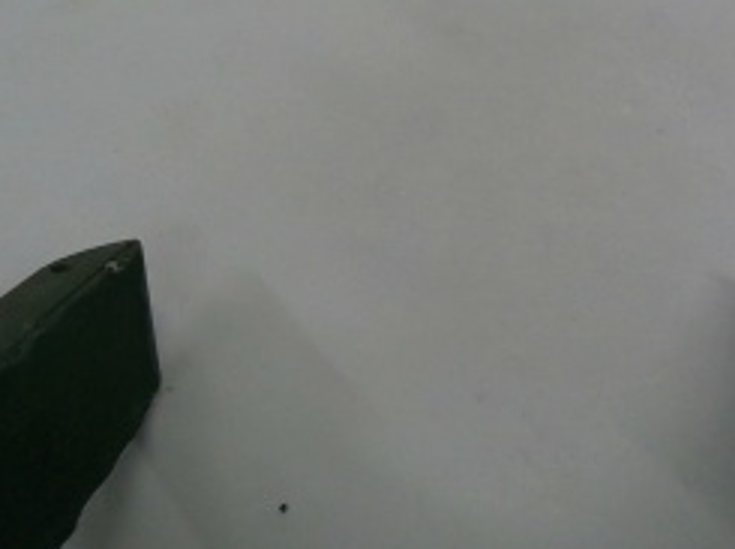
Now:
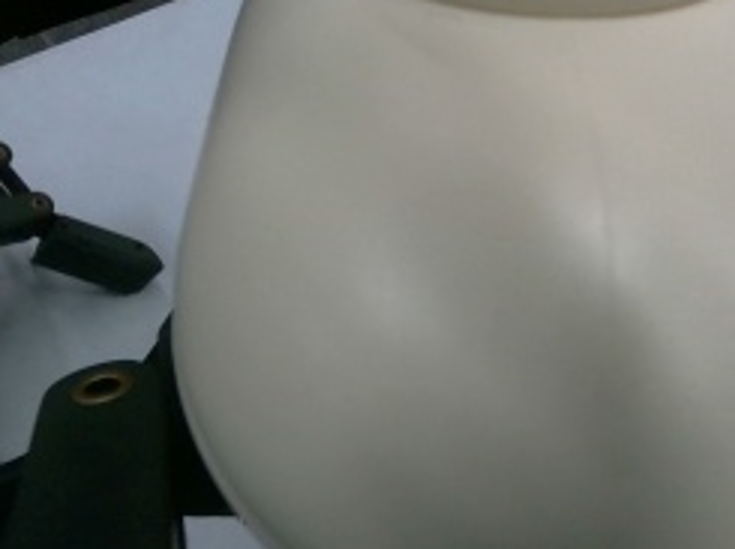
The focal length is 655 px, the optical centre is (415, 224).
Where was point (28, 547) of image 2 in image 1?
on the gripper
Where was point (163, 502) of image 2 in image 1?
on the gripper
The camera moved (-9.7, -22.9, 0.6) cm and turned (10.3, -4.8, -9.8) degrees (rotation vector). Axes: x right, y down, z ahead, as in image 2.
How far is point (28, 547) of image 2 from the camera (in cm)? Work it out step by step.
In image 1: it moves with the camera, so can't triangulate
Estimated depth ≈ 5.8 cm
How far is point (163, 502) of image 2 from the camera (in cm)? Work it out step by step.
In image 1: it moves with the camera, so can't triangulate
Estimated depth ≈ 6.3 cm
